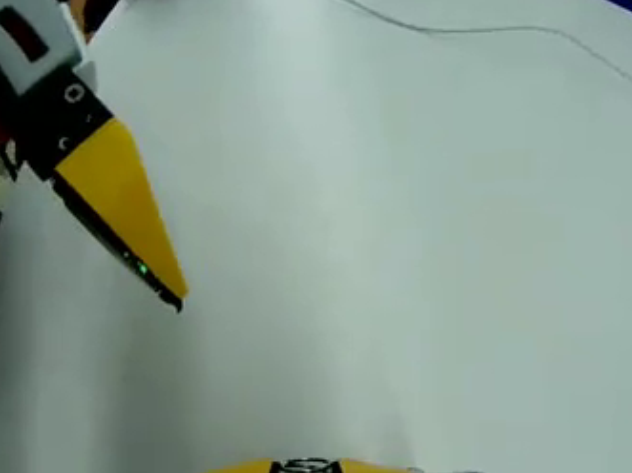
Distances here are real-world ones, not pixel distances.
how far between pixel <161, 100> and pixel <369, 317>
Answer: It comes to 18.8 cm.
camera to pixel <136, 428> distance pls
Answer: It's 13.1 cm away.
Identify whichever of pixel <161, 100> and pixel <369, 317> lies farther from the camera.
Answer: Pixel <161, 100> sits farther back.
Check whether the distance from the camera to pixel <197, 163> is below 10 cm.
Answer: No
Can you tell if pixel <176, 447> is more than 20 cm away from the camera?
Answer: No
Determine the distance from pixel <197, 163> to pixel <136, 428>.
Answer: 13.5 cm
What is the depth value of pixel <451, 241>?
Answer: 18.6 cm from the camera.
